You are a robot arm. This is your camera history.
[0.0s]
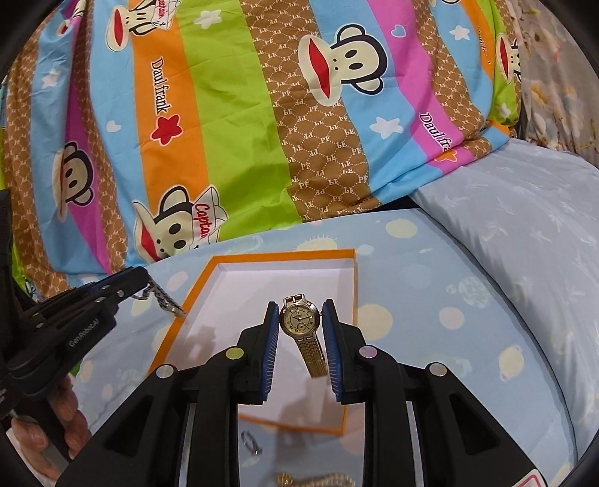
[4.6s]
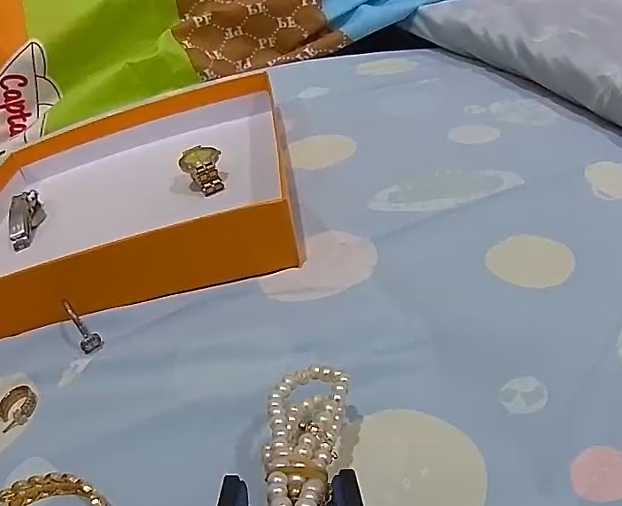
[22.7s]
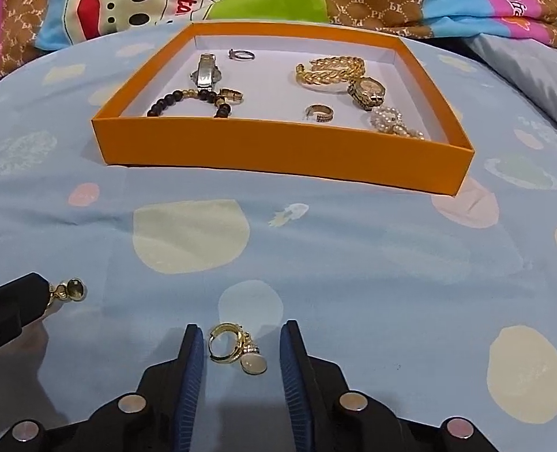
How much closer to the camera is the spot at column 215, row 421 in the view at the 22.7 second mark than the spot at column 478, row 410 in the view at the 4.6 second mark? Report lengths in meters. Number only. 0.046
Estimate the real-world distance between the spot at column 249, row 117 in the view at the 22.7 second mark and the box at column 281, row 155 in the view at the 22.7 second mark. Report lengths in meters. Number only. 0.067
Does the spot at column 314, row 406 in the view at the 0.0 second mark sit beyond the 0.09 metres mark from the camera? yes
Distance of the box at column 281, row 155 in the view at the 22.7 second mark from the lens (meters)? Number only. 0.179
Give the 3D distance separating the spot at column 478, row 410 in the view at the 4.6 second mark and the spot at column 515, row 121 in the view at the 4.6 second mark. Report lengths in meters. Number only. 0.219
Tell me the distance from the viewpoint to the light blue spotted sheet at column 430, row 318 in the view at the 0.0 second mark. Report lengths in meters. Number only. 0.208
